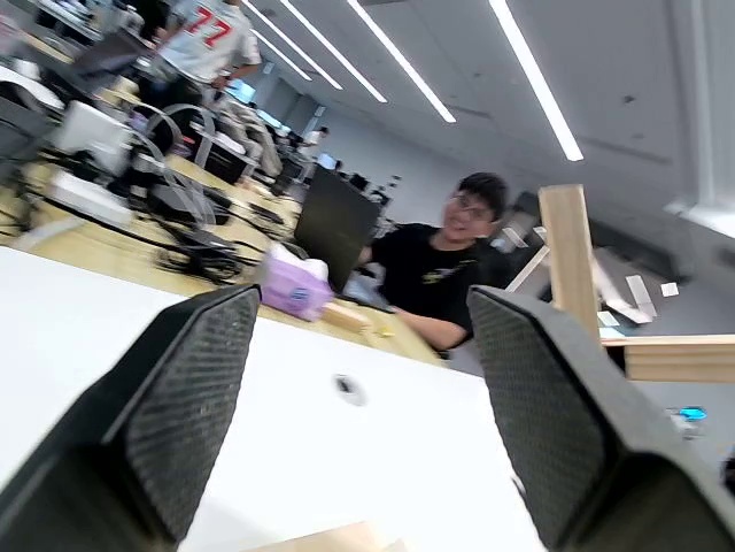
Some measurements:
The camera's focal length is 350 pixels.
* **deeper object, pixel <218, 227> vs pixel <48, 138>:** pixel <218, 227>
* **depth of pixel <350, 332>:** 72.3 cm
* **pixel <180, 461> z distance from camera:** 6.2 cm
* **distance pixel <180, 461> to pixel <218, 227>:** 78.5 cm
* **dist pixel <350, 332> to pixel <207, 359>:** 65.9 cm
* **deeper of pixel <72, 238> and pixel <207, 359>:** pixel <72, 238>
